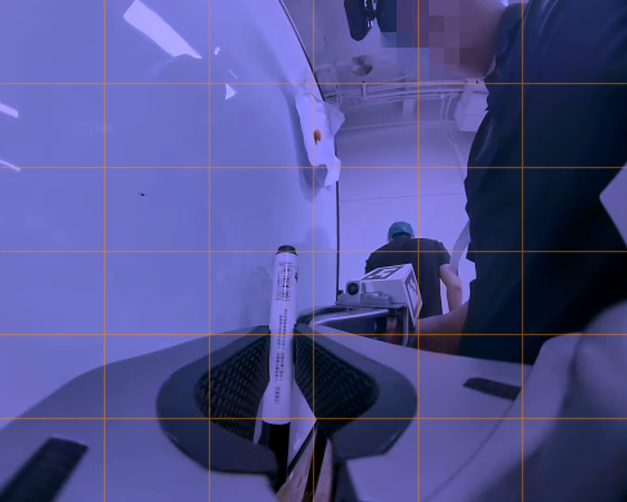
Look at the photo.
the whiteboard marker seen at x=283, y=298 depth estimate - 11 cm
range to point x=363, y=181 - 224 cm
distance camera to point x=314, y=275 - 36 cm
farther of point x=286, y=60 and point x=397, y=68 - Point x=397, y=68
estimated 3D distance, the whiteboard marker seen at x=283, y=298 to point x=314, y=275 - 25 cm
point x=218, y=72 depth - 11 cm
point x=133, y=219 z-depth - 7 cm
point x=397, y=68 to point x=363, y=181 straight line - 131 cm
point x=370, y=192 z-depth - 220 cm
